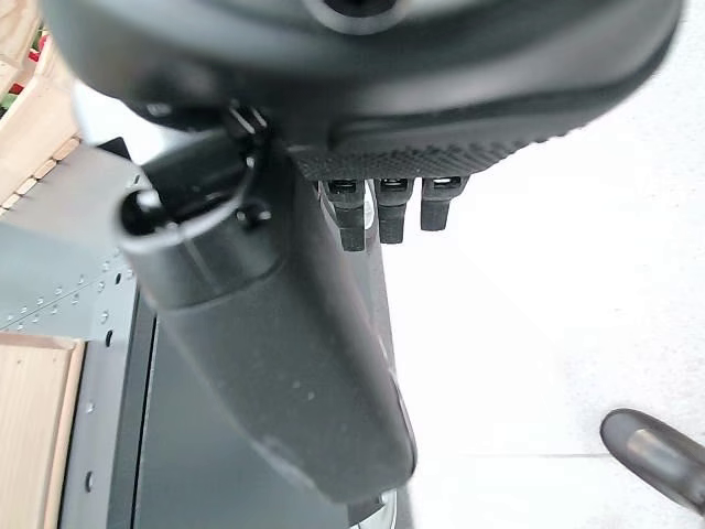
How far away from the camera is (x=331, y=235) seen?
0.079 metres

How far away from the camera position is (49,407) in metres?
0.238

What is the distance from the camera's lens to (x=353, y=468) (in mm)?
92

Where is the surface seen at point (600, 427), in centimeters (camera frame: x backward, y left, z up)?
(-41.2, -31.1, -19.0)

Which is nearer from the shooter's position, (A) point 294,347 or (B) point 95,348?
(A) point 294,347

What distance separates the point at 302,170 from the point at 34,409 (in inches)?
11.39

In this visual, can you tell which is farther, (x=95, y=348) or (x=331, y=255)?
(x=95, y=348)

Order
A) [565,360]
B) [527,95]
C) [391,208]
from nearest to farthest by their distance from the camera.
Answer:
[527,95]
[391,208]
[565,360]

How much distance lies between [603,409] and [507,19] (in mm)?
517

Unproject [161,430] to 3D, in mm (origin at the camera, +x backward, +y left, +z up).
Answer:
(-242, 138, -113)

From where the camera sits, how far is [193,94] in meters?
0.049

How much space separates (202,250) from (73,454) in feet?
0.953

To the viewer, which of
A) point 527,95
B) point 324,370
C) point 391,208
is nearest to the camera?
point 527,95

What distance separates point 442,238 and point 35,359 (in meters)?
0.534

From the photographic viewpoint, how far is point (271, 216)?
59 millimetres

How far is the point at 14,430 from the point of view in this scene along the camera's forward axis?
220 mm

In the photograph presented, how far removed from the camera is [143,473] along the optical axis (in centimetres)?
22.6

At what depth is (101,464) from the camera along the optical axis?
22.0 cm

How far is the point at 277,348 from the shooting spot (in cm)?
6.8

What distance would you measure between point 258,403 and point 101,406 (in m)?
0.236

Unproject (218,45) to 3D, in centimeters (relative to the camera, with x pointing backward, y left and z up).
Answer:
(-4.2, 1.7, 2.9)

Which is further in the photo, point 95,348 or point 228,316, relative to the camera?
point 95,348
